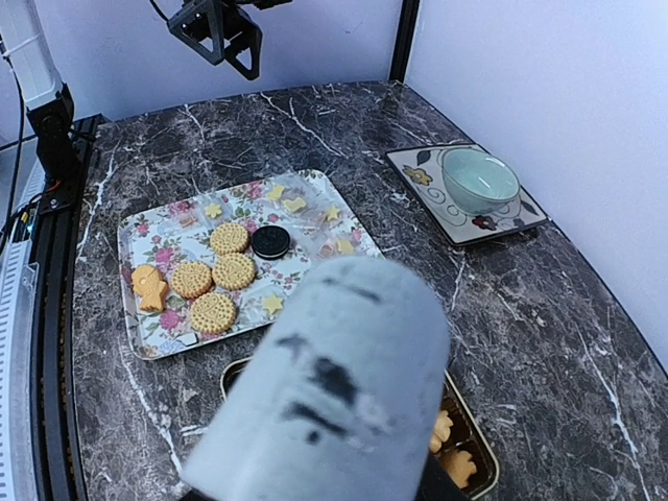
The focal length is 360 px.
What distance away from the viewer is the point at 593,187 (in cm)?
44.8

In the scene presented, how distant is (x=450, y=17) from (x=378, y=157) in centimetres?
39.1

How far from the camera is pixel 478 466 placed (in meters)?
0.241

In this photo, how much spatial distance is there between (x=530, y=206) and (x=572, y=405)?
0.320m

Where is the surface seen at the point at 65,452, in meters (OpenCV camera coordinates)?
(-0.249, 0.193, 0.243)

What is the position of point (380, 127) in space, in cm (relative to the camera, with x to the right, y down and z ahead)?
(10.5, -23.2, 64.1)

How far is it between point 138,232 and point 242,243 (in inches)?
5.85

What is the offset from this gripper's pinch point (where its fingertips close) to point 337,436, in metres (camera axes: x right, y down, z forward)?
(0.002, -0.018, -0.034)

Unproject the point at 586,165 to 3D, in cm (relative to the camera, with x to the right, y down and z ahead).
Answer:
(41.5, -13.6, 45.2)

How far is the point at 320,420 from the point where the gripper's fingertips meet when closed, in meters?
0.038

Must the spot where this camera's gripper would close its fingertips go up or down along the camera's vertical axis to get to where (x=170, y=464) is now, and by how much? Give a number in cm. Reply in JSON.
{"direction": "down", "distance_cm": 13.8}

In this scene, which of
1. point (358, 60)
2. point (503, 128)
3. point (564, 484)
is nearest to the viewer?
point (564, 484)

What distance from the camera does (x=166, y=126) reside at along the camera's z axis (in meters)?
0.598

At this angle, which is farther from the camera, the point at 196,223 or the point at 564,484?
the point at 196,223

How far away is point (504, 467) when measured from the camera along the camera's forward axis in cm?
27.5

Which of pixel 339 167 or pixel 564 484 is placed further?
pixel 339 167

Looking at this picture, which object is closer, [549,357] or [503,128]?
[549,357]

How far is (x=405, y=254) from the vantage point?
44.2cm

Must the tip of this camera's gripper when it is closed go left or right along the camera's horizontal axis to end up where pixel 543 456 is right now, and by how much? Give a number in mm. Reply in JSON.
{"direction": "right", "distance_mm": 225}

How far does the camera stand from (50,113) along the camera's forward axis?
382mm

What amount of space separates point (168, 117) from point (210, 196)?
0.957 ft

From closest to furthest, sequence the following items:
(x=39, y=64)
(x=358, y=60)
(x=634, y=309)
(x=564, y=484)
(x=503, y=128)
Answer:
(x=564, y=484), (x=39, y=64), (x=634, y=309), (x=503, y=128), (x=358, y=60)

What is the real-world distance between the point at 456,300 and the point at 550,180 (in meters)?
0.321

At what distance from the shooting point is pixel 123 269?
372 mm

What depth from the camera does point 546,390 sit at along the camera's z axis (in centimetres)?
32.8

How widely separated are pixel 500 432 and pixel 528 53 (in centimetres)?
58.4

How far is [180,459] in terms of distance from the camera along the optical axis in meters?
0.263
